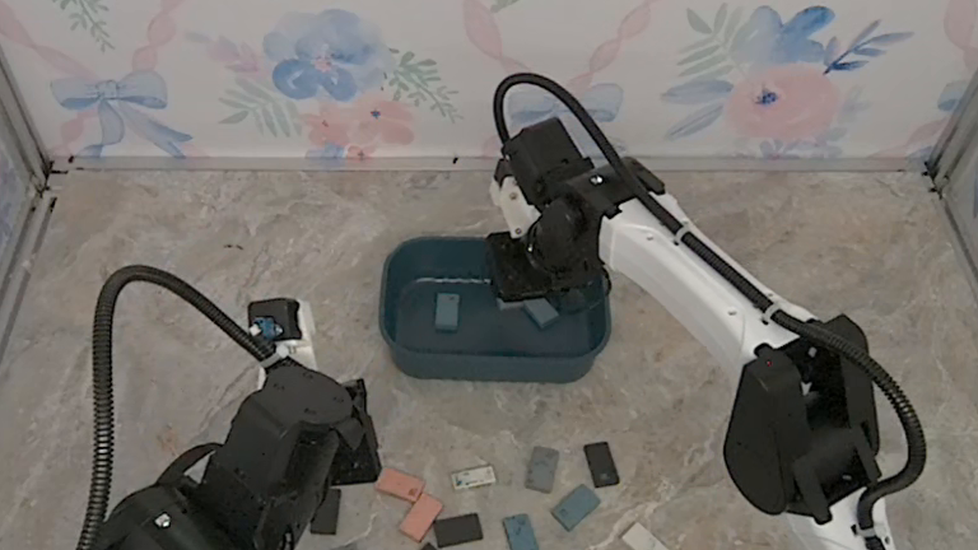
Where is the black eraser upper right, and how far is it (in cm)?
(599, 458), 96.5 cm
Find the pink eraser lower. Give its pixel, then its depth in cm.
(419, 520), 92.2 cm
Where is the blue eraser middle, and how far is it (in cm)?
(525, 548), 90.4 cm
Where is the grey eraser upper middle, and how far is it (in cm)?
(541, 476), 95.0 cm
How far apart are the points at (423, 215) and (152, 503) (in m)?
0.666
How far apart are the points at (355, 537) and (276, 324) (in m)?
0.338
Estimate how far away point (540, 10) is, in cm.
109.5
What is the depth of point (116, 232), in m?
1.155
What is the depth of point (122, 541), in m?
0.535
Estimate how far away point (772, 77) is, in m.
1.169
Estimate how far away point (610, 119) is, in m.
1.215
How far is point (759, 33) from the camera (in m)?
1.118
